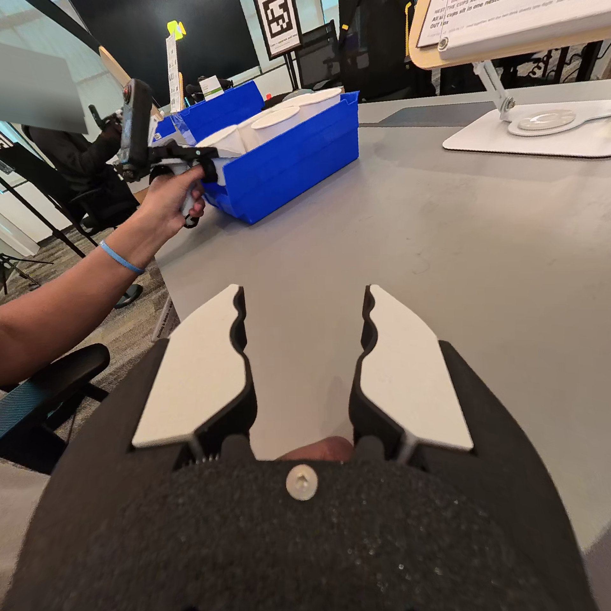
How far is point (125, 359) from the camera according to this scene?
148.2 centimetres

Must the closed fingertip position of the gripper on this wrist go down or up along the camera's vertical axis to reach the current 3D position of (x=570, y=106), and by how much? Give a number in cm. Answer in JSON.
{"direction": "up", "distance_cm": 28.9}

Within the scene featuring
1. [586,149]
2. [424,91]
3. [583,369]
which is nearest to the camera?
[583,369]

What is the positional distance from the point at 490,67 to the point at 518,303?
0.369 meters

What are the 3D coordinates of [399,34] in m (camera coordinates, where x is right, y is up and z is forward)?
(0.543, 1.563, 1.479)

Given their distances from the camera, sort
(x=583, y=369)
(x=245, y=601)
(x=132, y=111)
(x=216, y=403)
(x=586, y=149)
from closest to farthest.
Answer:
(x=245, y=601), (x=216, y=403), (x=583, y=369), (x=586, y=149), (x=132, y=111)

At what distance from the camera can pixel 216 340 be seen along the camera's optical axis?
8.9 centimetres

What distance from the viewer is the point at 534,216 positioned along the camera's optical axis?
25.9 cm

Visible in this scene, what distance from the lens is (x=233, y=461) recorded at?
0.172 ft

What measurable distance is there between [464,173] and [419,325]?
1.194 ft

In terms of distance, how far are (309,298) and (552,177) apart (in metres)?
0.311

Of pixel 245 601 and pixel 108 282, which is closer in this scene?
pixel 245 601

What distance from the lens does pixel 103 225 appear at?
199.4 centimetres

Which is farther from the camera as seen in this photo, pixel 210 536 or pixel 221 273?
pixel 221 273

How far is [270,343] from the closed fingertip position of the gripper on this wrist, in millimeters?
119

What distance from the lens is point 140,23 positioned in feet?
8.812

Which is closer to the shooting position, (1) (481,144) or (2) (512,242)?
(2) (512,242)

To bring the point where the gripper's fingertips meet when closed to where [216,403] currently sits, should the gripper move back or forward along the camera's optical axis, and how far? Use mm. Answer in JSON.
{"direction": "back", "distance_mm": 75}

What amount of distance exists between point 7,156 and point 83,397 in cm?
168.5

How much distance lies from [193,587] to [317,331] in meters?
0.206

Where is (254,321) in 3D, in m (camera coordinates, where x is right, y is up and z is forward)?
(-0.055, -0.018, 0.276)

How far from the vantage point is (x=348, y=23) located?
1.580m

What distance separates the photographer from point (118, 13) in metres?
2.578

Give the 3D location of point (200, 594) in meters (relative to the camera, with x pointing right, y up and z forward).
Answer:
(-0.015, -0.042, 0.037)

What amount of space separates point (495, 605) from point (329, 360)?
0.180m

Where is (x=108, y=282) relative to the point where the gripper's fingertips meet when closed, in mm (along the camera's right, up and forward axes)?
(-302, 26, 250)

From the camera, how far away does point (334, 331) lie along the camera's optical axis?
23.5 centimetres
